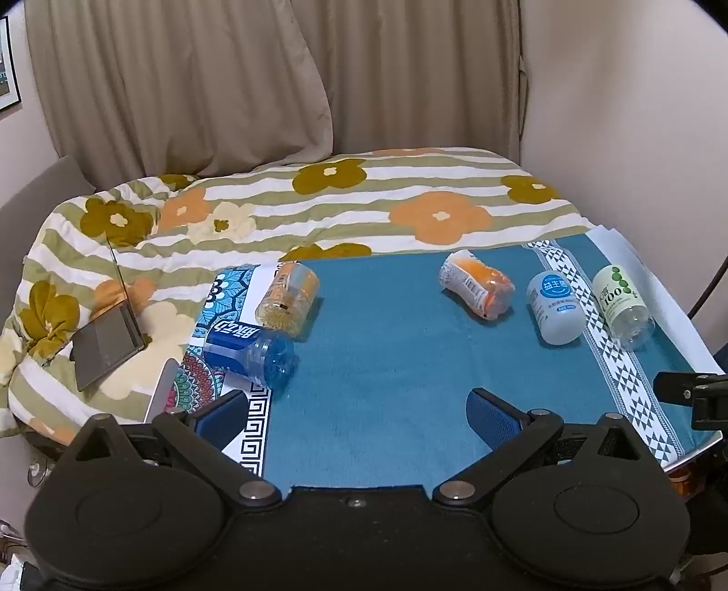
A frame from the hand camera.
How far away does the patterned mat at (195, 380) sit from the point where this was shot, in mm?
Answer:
The depth is 376 mm.
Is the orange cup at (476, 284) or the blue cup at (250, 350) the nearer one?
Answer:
The blue cup.
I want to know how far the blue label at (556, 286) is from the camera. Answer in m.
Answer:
That's 0.353 m.
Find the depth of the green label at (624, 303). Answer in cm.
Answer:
The depth is 32.9 cm.
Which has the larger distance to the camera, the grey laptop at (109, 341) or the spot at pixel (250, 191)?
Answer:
It would be the spot at pixel (250, 191).
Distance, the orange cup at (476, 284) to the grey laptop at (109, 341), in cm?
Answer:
Somewhere around 83.2 cm.
